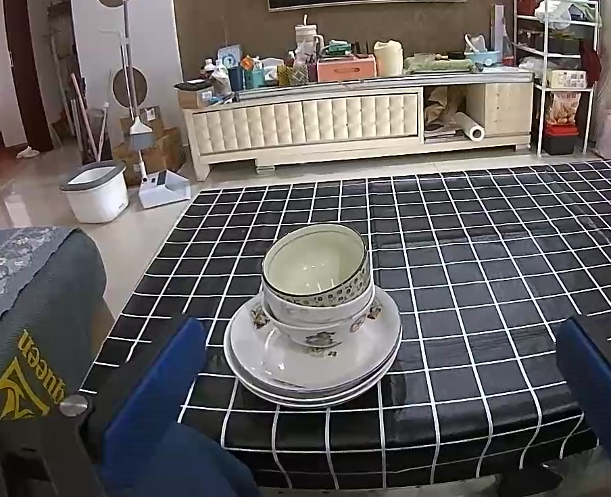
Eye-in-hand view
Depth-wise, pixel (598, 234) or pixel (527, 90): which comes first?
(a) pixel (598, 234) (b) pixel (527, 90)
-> a
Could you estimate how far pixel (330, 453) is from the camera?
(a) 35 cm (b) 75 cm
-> a
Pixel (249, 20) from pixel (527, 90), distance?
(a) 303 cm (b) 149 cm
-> b
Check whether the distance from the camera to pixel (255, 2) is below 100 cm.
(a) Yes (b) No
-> b
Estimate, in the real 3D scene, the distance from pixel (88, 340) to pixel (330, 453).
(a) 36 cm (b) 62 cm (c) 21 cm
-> b
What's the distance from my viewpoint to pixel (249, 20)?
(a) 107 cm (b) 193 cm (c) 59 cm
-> b
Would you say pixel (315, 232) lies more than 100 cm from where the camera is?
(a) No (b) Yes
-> a
